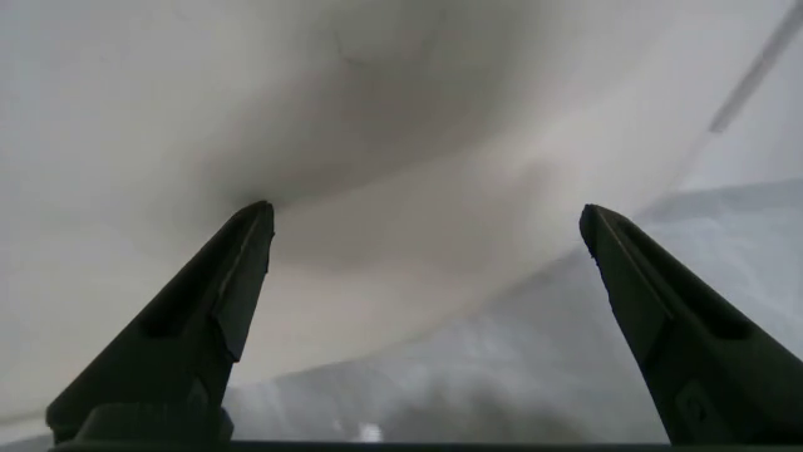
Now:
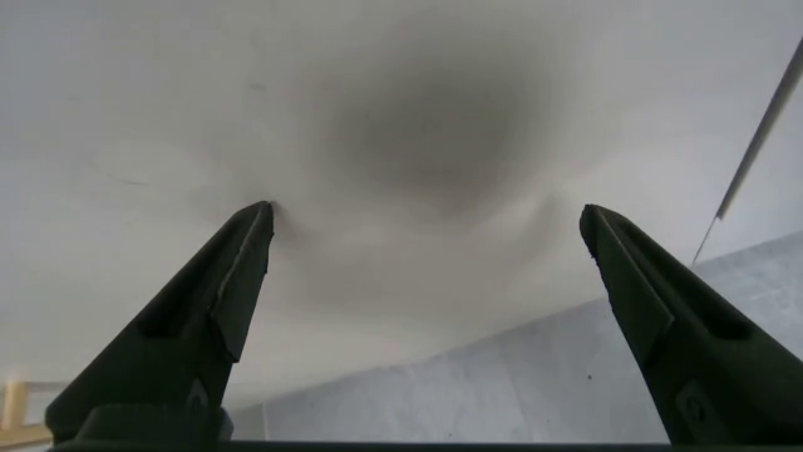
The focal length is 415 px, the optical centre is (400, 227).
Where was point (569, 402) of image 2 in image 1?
[526, 291]
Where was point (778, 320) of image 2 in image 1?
[727, 258]
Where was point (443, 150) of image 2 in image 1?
out of view
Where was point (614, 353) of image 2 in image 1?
[578, 259]
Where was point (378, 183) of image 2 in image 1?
out of view
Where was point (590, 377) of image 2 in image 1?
[551, 274]
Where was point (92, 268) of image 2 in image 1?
out of view
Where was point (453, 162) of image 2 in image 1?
out of view
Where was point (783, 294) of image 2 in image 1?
[741, 237]
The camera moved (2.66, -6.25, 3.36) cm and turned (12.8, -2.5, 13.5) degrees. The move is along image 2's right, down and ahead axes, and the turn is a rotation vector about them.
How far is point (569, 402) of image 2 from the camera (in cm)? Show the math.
Same point in image 1: (526, 291)
Lens distortion: small
Without the rotation = (526, 291) rotated by (-12.8, 2.5, -13.5) degrees = (577, 355)
Shift in y = 355 − 402 = -47 px
Pixels from centre = 355 − 227 = 128 px
Depth = (focal length × move down − pixels from centre × move ahead) / shift = (415 × (-6.25) − 128 × 3.36) / (-47) = (-2593.75 − 430.08) / (-47) = -3023.83 / (-47) = 64.3 cm
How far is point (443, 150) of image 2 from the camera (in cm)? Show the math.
Same point in image 1: out of view, so can't triangulate
Estimated depth ≈ 14.9 cm
